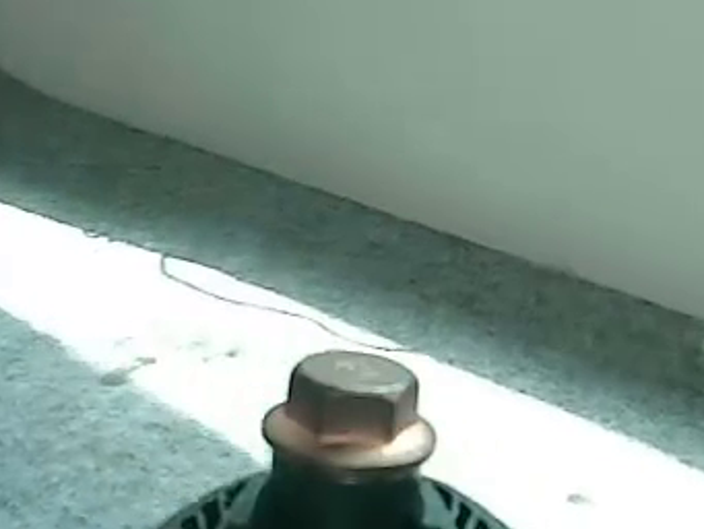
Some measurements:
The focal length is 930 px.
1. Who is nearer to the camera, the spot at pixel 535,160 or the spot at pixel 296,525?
The spot at pixel 296,525
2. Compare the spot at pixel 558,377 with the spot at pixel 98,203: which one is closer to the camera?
The spot at pixel 558,377
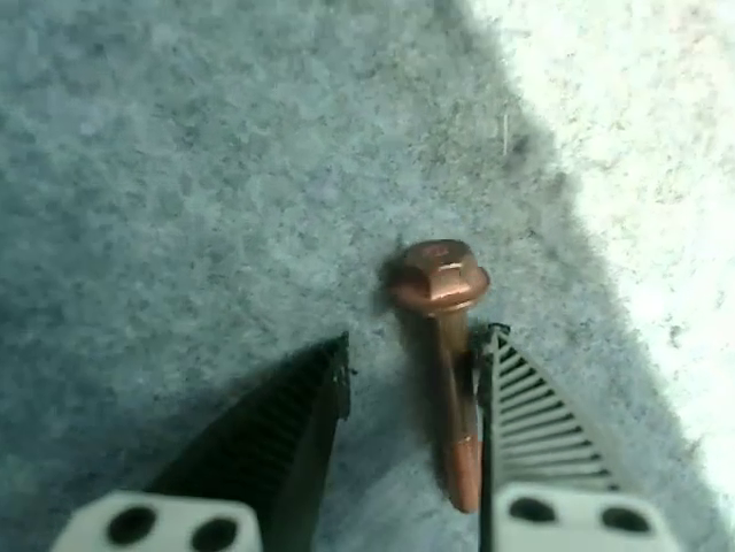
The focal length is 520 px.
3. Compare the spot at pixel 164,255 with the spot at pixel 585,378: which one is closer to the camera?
The spot at pixel 164,255
